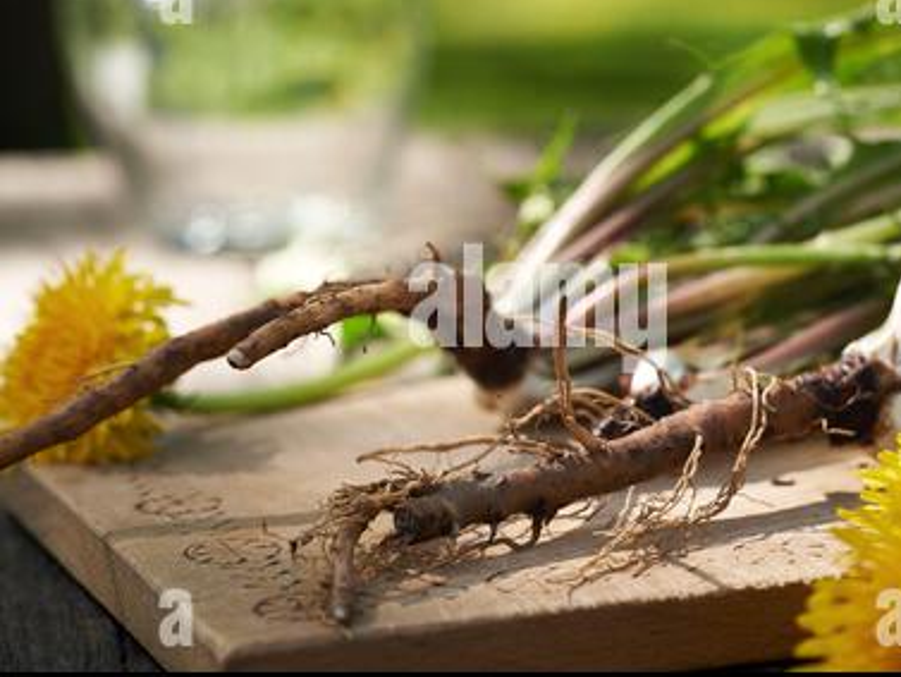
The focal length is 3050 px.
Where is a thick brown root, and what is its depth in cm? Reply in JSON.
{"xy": [617, 462], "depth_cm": 66.8}
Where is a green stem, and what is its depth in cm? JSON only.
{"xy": [295, 388], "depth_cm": 80.6}
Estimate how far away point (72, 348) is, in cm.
73.5
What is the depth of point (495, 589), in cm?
62.3
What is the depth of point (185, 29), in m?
1.07
